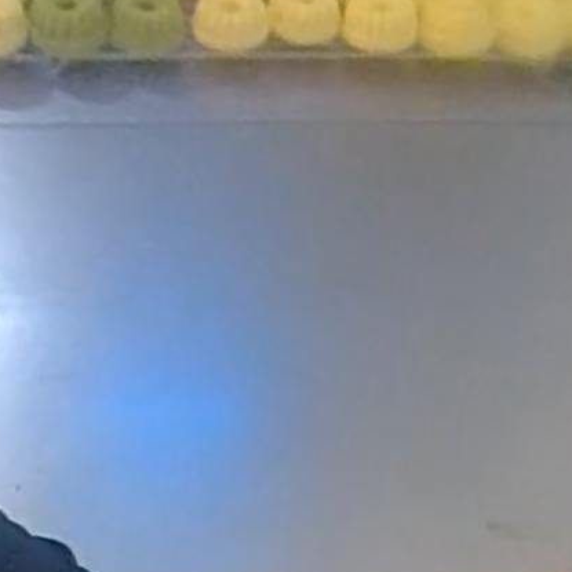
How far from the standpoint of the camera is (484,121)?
78.5cm

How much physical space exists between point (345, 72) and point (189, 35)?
0.424 feet

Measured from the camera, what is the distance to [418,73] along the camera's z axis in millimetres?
798

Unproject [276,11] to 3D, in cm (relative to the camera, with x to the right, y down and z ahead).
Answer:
(-0.8, -21.9, 78.2)

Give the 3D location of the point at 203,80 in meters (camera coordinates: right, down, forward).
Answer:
(-0.067, -0.167, 0.795)

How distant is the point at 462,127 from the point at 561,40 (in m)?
0.12

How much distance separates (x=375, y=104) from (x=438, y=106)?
0.05m

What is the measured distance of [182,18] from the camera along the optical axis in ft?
2.58

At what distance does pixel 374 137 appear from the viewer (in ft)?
2.55

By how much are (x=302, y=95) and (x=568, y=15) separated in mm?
228

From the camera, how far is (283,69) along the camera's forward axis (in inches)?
31.42

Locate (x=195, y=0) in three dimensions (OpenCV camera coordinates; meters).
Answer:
(-0.073, -0.231, 0.791)

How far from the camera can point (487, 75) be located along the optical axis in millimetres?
794

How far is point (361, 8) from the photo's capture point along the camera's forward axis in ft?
2.63

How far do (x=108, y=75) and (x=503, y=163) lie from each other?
32.1 cm

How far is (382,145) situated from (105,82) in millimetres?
225

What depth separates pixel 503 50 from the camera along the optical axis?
32.79 inches

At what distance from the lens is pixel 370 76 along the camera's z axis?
79.8 centimetres
